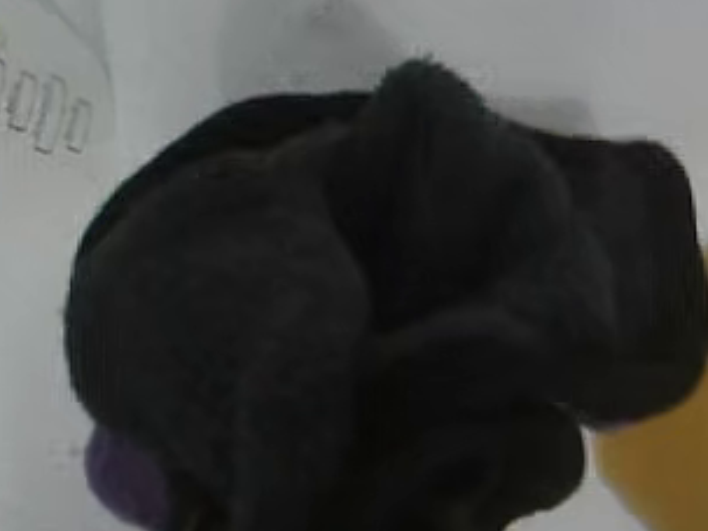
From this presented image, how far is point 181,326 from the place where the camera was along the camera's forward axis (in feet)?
0.37

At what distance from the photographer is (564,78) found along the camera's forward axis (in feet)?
0.82

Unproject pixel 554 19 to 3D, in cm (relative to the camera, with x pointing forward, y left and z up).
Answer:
(25.1, -4.1, 5.1)

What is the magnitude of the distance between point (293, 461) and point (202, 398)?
1.1 centimetres

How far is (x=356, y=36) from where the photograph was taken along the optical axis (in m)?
0.26

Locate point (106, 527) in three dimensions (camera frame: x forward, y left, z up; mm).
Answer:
(264, 55, -58)

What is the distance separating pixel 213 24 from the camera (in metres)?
0.28

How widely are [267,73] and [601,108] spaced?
0.243 feet

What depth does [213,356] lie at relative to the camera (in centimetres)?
11.1

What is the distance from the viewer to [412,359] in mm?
113

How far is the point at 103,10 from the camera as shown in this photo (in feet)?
0.93

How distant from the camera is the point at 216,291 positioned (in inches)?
4.48

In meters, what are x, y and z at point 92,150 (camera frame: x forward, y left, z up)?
(0.271, 0.060, 0.026)

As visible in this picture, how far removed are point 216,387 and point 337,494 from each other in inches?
0.59

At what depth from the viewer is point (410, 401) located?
0.11m

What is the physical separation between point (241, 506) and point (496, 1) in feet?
0.56
